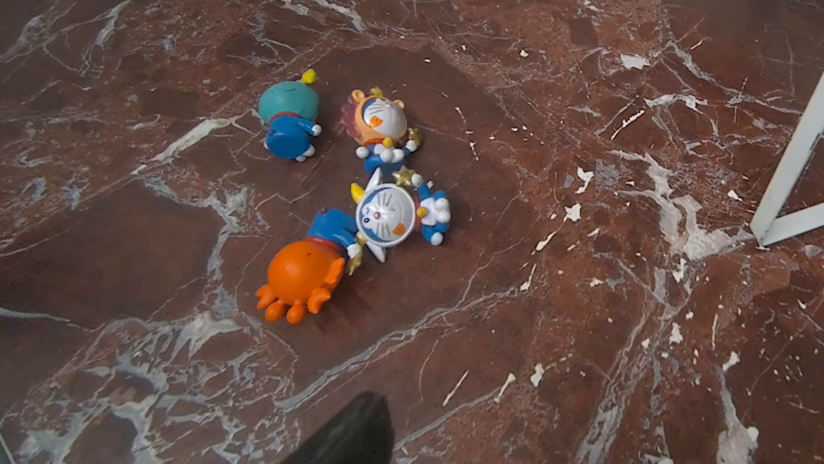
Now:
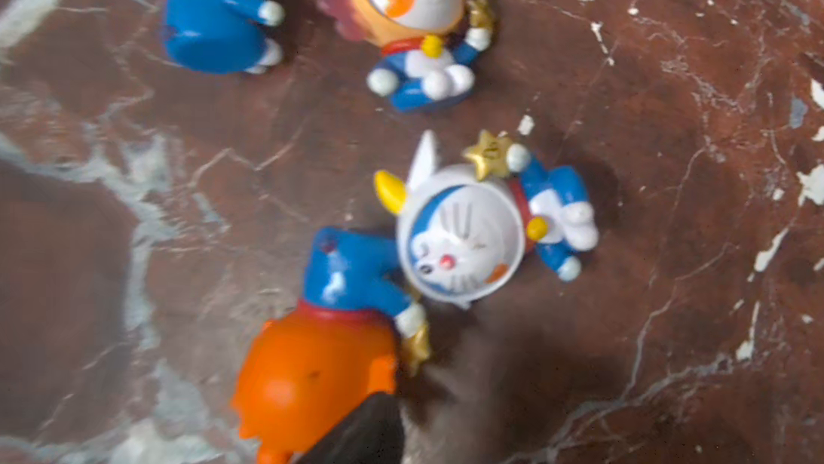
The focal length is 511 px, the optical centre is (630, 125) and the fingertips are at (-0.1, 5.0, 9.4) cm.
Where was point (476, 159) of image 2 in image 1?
[397, 176]
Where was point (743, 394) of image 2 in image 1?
[521, 306]
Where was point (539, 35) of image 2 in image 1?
[442, 147]
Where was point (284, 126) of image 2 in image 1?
[307, 184]
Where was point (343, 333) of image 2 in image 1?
[323, 247]
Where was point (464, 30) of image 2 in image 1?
[405, 140]
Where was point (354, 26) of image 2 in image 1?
[354, 131]
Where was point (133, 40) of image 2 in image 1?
[242, 148]
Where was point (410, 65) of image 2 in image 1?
[375, 149]
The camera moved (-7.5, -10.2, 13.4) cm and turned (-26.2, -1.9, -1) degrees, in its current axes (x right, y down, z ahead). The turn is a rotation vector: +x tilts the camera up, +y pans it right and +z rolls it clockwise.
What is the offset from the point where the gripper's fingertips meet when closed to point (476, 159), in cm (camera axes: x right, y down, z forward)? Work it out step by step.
Same point in image 1: (397, 176)
Lens distortion: small
With the camera's turn undone = (397, 176) rotated by (26.2, 1.9, 1) degrees = (405, -69)
Parallax in y = -69 − 159 = -228 px
Pixels from centre = -69 − 125 = -194 px
Depth = (focal length × move down − pixels from centre × move ahead) / parallax = (511 × (-10.2) − (-194) × 13.4) / (-228) = (-5212.2 − (-2599.6)) / (-228) = -2612.6 / (-228) = 11.5 cm
Right of the camera = (x − centre x) × depth / focal length = (476 − 630) × 11.5 / 511 = -3.5 cm
Down from the camera = (y − centre y) × depth / focal length = (159 − 125) × 11.5 / 511 = 0.8 cm
From the fingertips = (right, down, depth) − fingertips = (-3.5, 0.8, 11.5) − (-0.1, 5.0, 9.4) = (-3.4, -4.2, 2.1) cm
Between the fingers? no
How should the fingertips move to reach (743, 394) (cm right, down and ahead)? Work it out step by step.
Same point in image 1: (521, 306)
Lens distortion: small
With the camera's turn undone = (521, 306) rotated by (26.2, 1.9, 1) degrees = (543, 63)
Parallax in y = 63 − 394 = -331 px
Pixels from centre = 63 − 125 = -62 px
Depth = (focal length × move down − pixels from centre × move ahead) / parallax = (511 × (-10.2) − (-62) × 13.4) / (-331) = (-5212.2 − (-830.8)) / (-331) = -4381.4 / (-331) = 13.2 cm
Right of the camera ≈ 2.9 cm
Down from the camera ≈ 6.5 cm
From the fingertips = (right, down, depth) − fingertips = (2.9, 6.5, 13.2) − (-0.1, 5.0, 9.4) = (3.0, 1.5, 3.8) cm
Between the fingers? no
